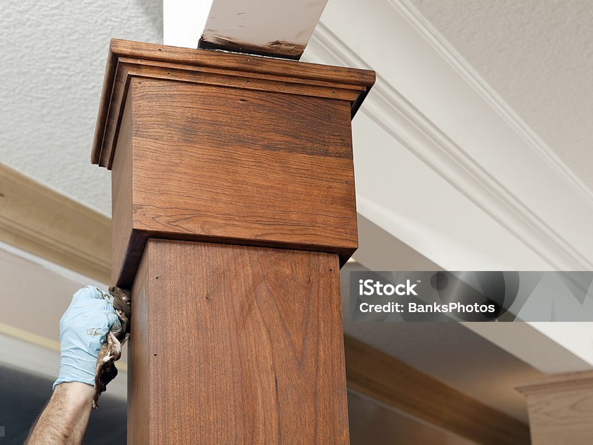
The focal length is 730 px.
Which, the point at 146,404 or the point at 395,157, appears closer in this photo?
the point at 146,404

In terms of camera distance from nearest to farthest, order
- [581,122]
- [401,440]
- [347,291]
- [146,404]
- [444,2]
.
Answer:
[146,404] < [444,2] < [581,122] < [347,291] < [401,440]

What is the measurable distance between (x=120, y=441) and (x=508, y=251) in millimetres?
1265

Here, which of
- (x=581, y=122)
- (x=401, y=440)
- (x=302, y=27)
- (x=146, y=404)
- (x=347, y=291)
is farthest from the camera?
(x=401, y=440)

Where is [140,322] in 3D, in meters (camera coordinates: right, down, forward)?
(-0.19, 0.12, 0.86)

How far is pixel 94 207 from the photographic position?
7.23 feet

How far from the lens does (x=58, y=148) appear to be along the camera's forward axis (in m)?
1.93

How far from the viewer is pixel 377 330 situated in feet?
10.3

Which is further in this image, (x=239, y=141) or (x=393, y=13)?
(x=393, y=13)

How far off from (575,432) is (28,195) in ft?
6.66

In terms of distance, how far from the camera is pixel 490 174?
1.94 metres

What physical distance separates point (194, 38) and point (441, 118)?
0.93 m

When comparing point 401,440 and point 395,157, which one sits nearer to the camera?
point 395,157

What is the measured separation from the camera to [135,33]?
1579 millimetres

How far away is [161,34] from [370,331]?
1.89 meters

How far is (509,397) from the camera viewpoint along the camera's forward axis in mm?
3794

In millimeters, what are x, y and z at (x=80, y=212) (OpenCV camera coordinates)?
(-653, -30, 2191)

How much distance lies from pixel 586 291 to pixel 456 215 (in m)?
0.83

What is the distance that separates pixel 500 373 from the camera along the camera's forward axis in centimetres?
350

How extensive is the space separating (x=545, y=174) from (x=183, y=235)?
5.07 ft

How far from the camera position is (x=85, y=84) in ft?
5.60

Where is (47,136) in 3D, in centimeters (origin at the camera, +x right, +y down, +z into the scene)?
(-65, -22, 188)

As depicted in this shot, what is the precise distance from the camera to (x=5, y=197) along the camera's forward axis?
205cm
